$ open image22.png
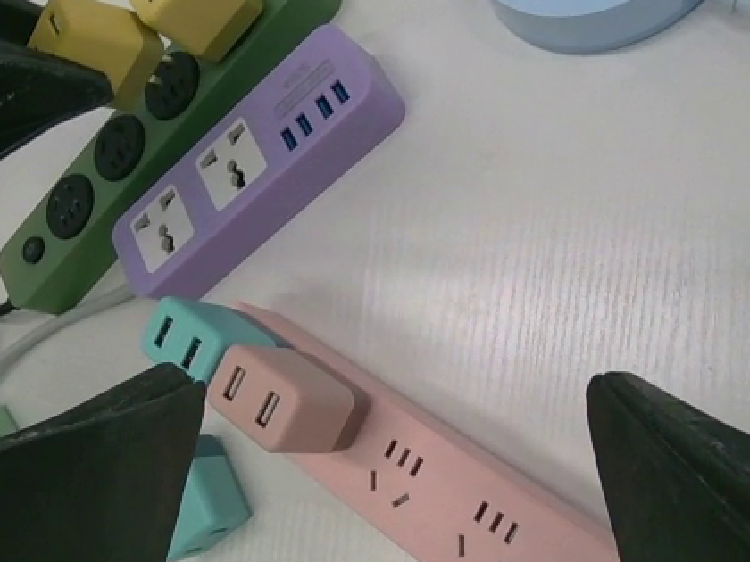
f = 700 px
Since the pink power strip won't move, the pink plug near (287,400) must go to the right in the image to meet it.
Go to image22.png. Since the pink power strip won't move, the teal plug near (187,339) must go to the right in the image to meet it.
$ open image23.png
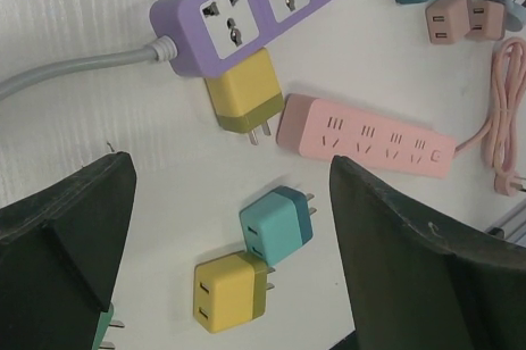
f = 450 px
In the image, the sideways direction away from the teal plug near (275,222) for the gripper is left.
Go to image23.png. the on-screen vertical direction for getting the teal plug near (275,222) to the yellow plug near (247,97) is up
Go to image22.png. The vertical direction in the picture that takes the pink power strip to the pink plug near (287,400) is up.
